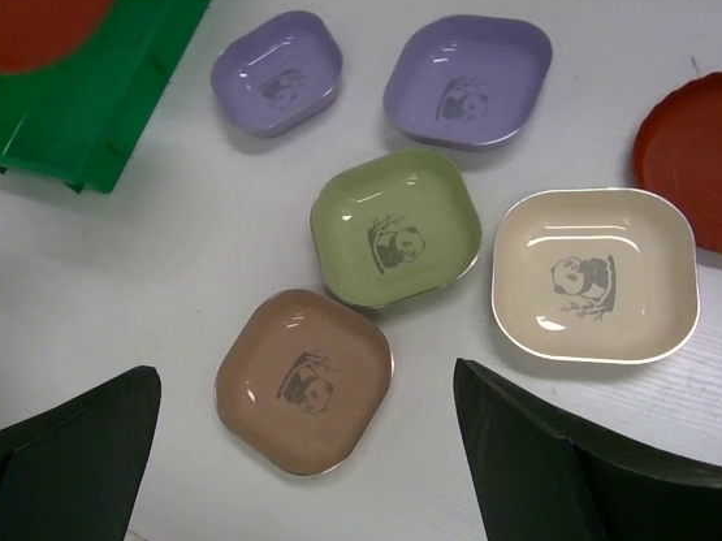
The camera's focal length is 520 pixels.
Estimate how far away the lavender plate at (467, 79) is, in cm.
49.8
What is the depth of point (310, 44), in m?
0.58
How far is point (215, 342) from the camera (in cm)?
51.1
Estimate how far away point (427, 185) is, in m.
0.48
